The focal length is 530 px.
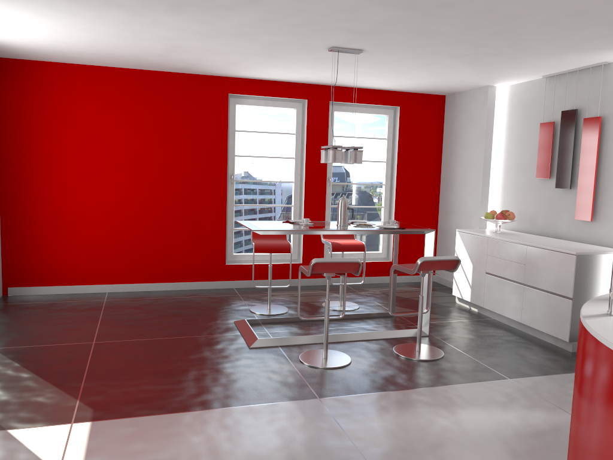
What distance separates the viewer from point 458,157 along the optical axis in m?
7.01

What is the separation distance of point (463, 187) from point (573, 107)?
70.2 inches

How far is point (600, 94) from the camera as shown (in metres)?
5.04

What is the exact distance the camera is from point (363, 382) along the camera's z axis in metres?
3.80

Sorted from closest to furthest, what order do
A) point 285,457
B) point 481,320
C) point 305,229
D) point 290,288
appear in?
point 285,457, point 305,229, point 481,320, point 290,288

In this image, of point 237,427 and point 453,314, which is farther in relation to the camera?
point 453,314

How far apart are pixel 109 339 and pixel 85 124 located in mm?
2695

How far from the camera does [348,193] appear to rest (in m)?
7.18

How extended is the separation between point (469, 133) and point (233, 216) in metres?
3.18

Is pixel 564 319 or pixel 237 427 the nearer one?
pixel 237 427

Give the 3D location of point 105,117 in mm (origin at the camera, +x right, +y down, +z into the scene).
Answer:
(-2299, -1281, 6058)

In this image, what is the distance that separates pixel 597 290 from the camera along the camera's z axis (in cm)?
463

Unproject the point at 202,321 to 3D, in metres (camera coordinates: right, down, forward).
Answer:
(-1.02, 0.89, 5.20)

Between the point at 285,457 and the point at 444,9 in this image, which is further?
the point at 444,9

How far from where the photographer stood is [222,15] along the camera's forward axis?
3874 mm

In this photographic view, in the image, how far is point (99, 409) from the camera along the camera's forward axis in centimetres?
324

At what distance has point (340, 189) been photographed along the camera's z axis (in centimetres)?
714

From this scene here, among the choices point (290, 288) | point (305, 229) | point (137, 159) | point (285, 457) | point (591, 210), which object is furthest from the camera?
point (290, 288)

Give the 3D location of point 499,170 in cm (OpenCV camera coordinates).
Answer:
(238, -73, 654)

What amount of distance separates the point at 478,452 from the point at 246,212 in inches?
177

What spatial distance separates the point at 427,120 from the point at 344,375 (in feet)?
14.5

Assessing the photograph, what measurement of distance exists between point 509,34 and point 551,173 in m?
2.11

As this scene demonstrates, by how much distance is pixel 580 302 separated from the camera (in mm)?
4594
